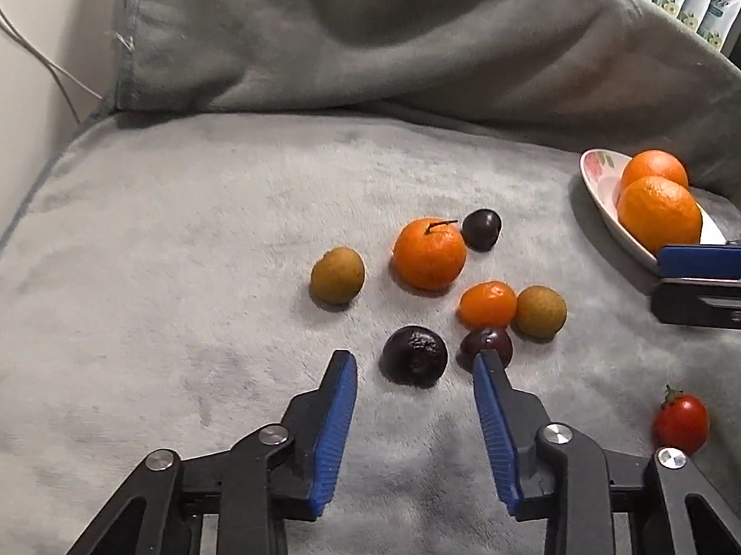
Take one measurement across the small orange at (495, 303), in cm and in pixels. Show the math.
Physical size ≈ 2.9 cm
Opposite edges: (458, 306), (516, 302)
Apparent size = √((516 − 458)² + (306 − 302)²) = 58 px
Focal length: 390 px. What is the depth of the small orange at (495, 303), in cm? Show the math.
Distance = focal length × physical size ÷ apparent size = 390 × 2.9 ÷ 58 = 19.5 cm
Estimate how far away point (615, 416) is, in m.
0.167
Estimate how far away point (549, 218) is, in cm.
27.6
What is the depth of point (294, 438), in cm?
7.8
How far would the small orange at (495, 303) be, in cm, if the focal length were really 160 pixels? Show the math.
Distance = focal length × physical size ÷ apparent size = 160 × 2.9 ÷ 58 = 8.0 cm
